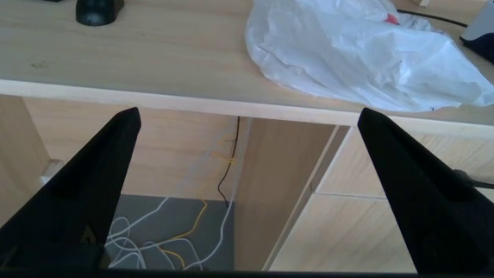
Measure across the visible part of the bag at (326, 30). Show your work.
Actual size ≈ 25.9 cm
Edges: (249, 15), (468, 60)
Size in the image = √((468 − 249)² + (60 − 15)²) = 224 px
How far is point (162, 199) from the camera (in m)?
1.205
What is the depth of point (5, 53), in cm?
31.1
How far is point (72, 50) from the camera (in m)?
0.329
